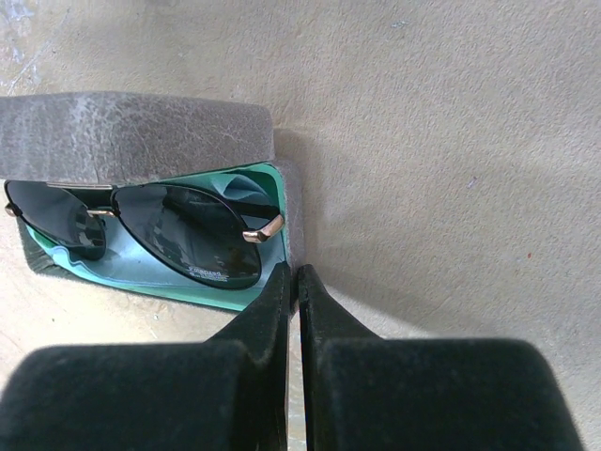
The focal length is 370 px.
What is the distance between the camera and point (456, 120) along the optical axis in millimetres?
116

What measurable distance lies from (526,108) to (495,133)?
1.0 centimetres

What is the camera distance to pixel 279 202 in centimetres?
13.4

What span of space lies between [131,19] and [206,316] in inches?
5.40

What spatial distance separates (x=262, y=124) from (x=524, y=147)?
0.08 meters

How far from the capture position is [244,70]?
0.455 feet

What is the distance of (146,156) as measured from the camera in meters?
0.07

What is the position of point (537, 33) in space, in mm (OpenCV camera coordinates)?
(65, -55, 102)

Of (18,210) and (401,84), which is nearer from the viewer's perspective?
(401,84)

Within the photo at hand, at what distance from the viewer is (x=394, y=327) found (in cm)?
14.7

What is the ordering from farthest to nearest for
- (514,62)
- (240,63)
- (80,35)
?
(80,35), (240,63), (514,62)

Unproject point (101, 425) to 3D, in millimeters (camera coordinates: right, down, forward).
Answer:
(-16, 16, 29)

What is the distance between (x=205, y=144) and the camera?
0.292ft

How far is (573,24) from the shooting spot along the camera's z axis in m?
0.10

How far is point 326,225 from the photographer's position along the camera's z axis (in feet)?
0.48

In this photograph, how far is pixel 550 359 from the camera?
127 millimetres

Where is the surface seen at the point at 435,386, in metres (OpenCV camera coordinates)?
(0.011, 0.013, 0.032)

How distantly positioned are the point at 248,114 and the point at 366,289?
0.08 meters

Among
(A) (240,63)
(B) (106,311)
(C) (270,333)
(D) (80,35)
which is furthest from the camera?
(B) (106,311)

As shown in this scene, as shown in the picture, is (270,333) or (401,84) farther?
(401,84)

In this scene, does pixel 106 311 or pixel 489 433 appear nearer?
pixel 489 433

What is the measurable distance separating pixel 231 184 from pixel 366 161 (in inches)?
1.93

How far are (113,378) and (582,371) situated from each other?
0.487ft
